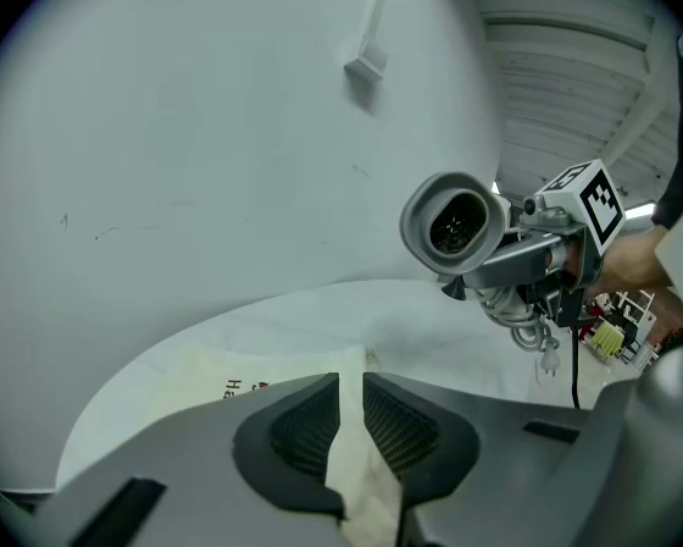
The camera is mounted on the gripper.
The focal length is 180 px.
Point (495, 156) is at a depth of 122.8 cm.
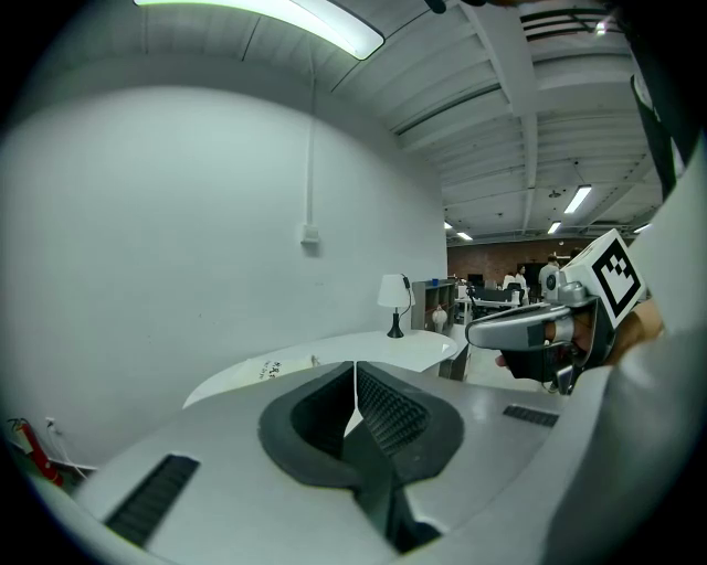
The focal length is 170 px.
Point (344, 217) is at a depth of 98.9 cm.
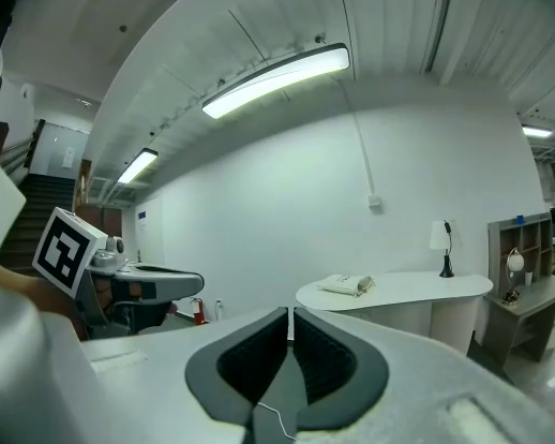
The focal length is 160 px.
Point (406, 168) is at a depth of 102.3 cm.
